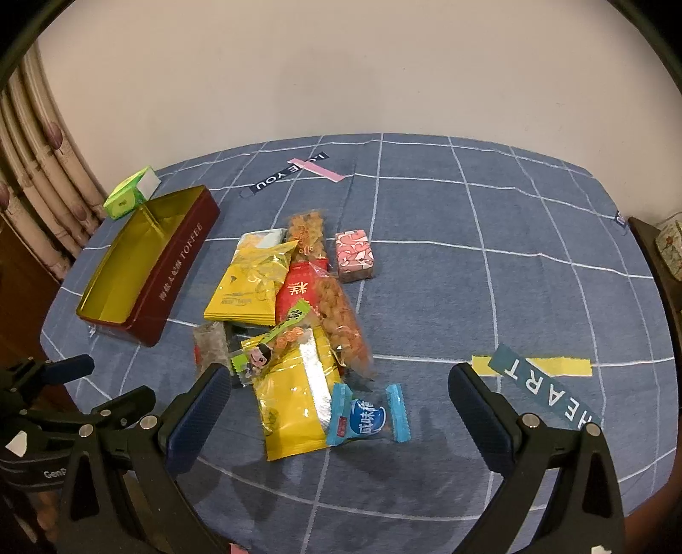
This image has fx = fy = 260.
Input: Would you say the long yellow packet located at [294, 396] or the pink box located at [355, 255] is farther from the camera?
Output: the pink box
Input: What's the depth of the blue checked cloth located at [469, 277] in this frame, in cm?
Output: roughly 23.2 centimeters
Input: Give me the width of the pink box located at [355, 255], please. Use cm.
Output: roughly 3.4 centimeters
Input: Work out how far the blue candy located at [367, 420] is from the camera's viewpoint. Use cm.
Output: roughly 15.4 centimeters
